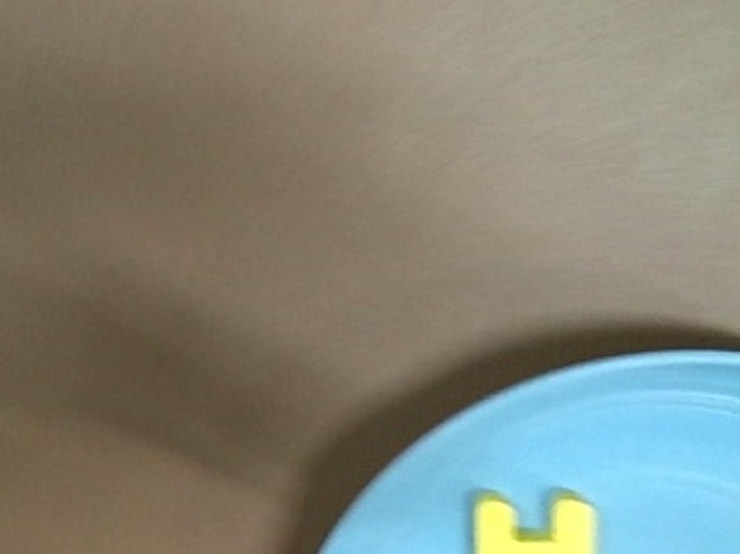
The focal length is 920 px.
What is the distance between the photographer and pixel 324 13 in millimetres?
227

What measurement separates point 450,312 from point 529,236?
0.089 ft

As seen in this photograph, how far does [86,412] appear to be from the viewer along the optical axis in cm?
24.7

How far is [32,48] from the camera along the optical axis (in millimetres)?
228

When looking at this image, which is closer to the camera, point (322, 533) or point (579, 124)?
point (579, 124)

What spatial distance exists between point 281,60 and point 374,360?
0.080 m

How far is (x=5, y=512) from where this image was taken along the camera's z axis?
25.3cm

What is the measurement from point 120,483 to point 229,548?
0.036 meters

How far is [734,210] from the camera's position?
0.776ft

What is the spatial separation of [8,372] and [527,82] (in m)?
0.156

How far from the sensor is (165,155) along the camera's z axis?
23.3 cm

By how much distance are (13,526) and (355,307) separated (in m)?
0.119

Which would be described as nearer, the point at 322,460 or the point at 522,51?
the point at 522,51

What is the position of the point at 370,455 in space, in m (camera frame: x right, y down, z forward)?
(0.000, 0.049, 0.249)

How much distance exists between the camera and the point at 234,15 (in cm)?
22.7

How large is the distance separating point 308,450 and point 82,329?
7.0 centimetres

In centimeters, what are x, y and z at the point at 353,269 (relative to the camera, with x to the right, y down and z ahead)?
(-0.5, -0.1, 23.9)

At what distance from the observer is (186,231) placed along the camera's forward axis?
9.33 inches

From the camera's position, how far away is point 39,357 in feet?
0.800

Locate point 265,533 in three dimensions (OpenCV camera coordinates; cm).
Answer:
(-3.0, 7.3, 25.4)
